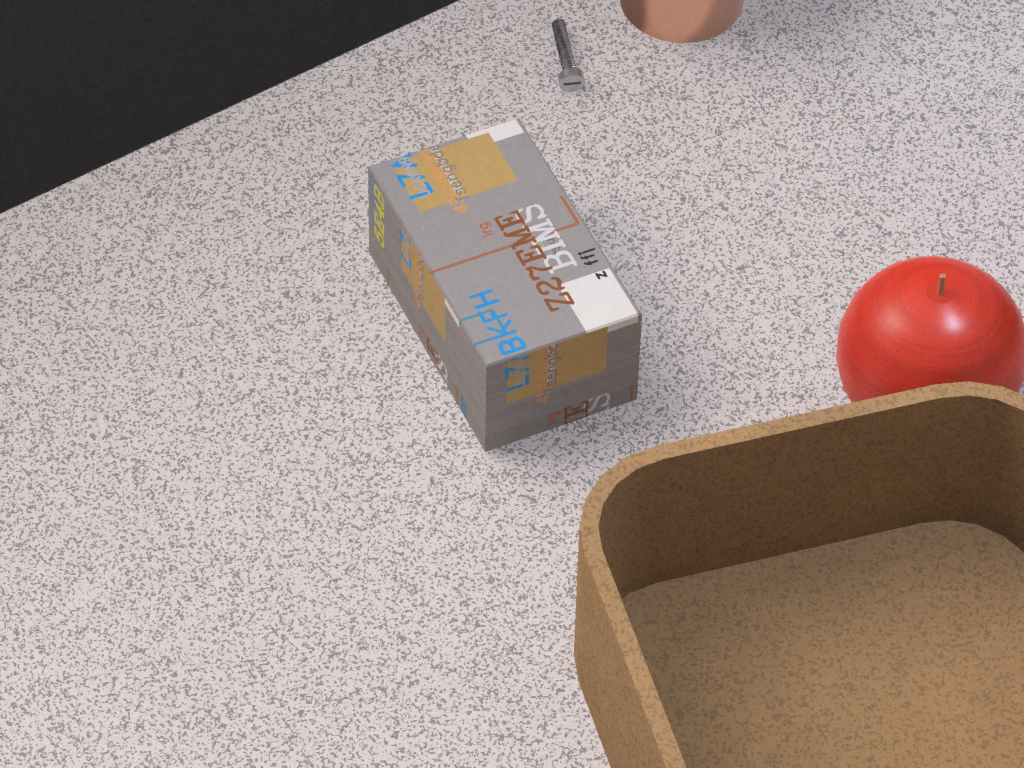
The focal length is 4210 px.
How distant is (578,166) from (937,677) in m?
0.300

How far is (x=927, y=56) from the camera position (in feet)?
6.022

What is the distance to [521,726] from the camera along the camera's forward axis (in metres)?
1.604

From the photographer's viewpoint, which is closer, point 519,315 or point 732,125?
point 519,315

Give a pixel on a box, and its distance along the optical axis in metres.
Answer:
(503, 284), 1.675 metres

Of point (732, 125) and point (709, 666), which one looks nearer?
point (709, 666)

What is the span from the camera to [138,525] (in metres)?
1.663

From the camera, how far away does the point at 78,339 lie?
1724mm

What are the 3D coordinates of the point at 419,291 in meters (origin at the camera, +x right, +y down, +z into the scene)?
(-0.037, -0.037, 1.703)

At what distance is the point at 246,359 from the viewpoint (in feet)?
5.639

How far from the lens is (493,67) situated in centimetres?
182.7

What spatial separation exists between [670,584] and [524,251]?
0.149m

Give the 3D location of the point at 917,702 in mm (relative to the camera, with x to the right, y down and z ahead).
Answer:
(155, 122, 1610)

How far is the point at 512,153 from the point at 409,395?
0.108 metres

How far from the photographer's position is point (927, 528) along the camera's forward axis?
1.664 metres

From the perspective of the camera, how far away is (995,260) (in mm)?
1760

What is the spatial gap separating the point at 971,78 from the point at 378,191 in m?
0.284

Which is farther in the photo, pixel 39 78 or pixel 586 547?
pixel 39 78
